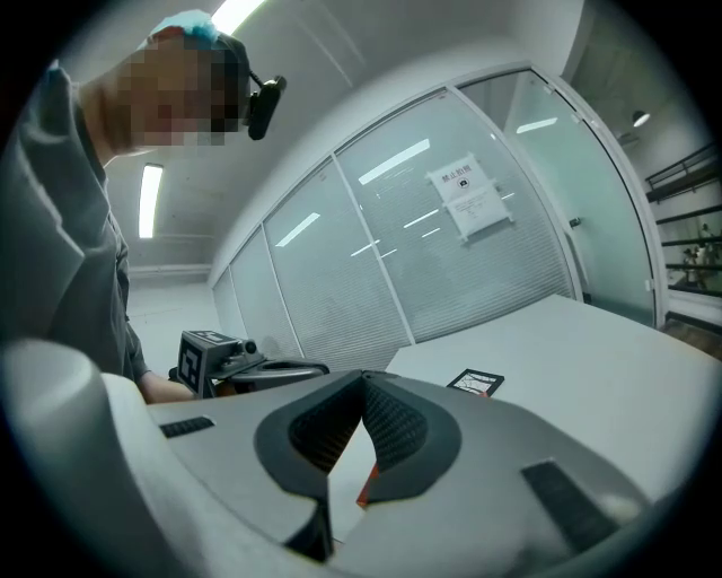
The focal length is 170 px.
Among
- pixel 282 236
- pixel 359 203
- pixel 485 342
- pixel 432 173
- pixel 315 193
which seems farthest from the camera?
pixel 282 236

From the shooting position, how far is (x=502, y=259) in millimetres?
811

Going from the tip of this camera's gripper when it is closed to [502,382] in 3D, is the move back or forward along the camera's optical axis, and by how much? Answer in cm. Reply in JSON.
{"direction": "forward", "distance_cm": 26.8}

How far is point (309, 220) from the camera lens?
1.407 m

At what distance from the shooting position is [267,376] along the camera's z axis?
0.494ft

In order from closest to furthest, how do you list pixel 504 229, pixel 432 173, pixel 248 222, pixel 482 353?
pixel 482 353, pixel 504 229, pixel 432 173, pixel 248 222

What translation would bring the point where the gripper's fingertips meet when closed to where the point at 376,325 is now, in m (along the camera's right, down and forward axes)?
(0.120, 0.234, 1.102)

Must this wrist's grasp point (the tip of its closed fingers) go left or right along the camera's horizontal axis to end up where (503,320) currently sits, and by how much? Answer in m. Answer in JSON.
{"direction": "right", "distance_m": 0.766}

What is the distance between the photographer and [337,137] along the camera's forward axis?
1.206 metres

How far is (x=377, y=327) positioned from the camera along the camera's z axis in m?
1.205

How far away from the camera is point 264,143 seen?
1.648 metres

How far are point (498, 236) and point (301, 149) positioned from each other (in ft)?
6.138

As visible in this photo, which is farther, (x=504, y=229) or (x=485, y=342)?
(x=504, y=229)

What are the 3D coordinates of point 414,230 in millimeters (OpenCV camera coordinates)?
(346, -355, 1032)

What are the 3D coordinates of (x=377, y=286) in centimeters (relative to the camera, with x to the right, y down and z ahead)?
(11.6, 0.0, 117.6)

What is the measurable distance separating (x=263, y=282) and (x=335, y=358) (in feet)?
3.893

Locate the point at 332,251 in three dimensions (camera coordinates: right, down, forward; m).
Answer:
(-0.226, -0.279, 1.325)

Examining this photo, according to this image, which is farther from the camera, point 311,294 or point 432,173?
point 311,294

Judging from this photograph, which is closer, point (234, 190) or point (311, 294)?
point (311, 294)

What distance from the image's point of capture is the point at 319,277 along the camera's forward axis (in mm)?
1402

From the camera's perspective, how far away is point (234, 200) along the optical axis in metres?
2.064

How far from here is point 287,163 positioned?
150.0 cm

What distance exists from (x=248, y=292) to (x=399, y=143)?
90.43 inches

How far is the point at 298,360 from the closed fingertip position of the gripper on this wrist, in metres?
0.132

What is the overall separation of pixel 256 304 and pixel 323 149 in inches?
73.10

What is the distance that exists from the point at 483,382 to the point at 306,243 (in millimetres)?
1503

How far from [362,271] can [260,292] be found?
1.381m
